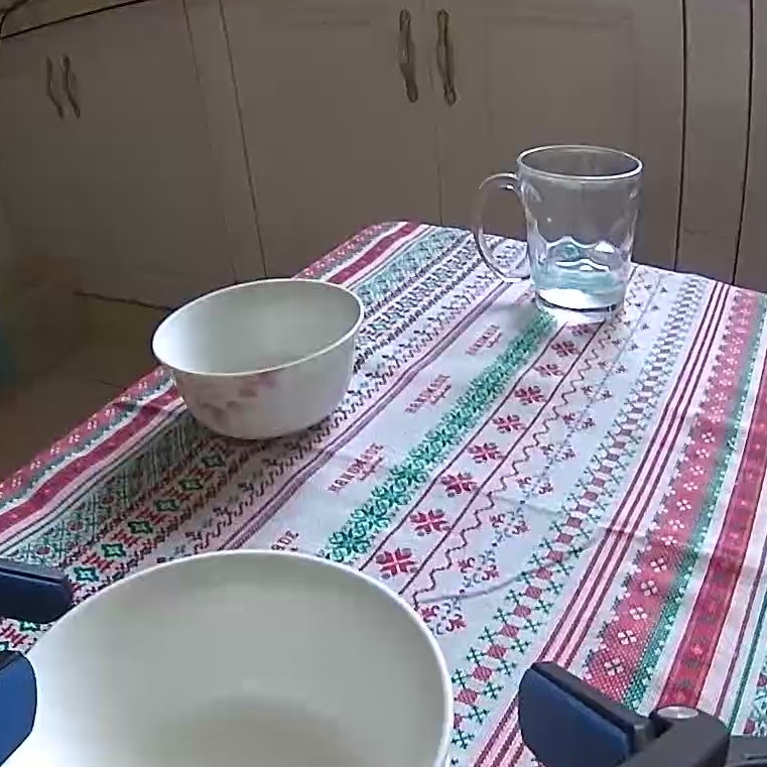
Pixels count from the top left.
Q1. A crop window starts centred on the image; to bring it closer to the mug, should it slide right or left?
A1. Right.

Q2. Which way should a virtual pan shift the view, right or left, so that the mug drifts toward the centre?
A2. Right.

